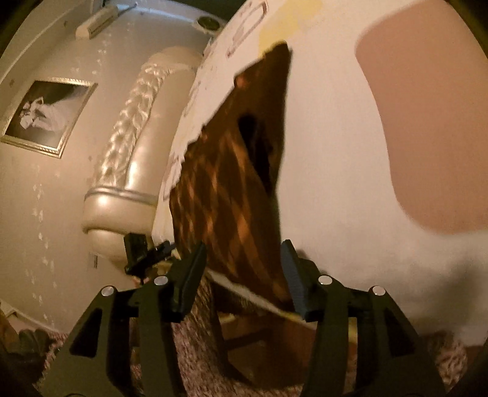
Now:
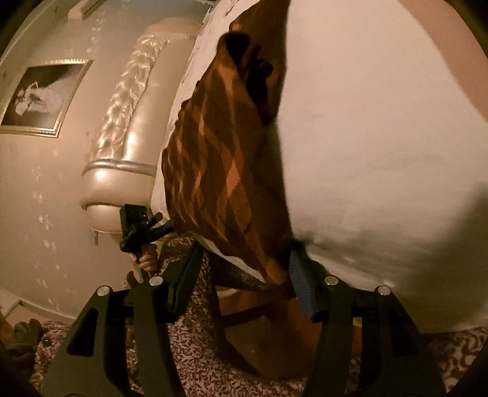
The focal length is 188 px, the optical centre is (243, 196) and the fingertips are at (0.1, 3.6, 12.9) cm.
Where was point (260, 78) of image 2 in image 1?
[264, 155]
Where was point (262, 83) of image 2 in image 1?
[266, 161]
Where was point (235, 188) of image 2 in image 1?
[245, 237]
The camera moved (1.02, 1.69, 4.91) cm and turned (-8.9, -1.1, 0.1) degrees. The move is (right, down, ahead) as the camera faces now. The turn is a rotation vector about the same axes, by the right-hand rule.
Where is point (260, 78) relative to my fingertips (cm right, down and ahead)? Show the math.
In image 1: (264, 155)
Lens distortion: too large to triangulate
Depth by eye ≈ 10.9 cm
Right of the camera ≈ 1.2 cm
Down from the camera ≈ -8.0 cm
From the fingertips = (right, down, depth) - fingertips = (1.2, -8.0, 10.9) - (0.1, 3.6, 12.9) = (1.1, -11.6, -2.0) cm
If I closed now, would that point be between the fingertips? no
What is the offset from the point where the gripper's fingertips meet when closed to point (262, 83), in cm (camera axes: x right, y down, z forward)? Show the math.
In image 1: (266, 161)
Lens distortion: too large to triangulate
Depth by eye ≈ 10.9 cm
Right of the camera ≈ 1.3 cm
Down from the camera ≈ -7.6 cm
From the fingertips = (right, down, depth) - fingertips = (1.3, -7.6, 10.9) - (0.1, 3.6, 12.9) = (1.2, -11.2, -2.0) cm
If I closed now, would that point be between the fingertips? no
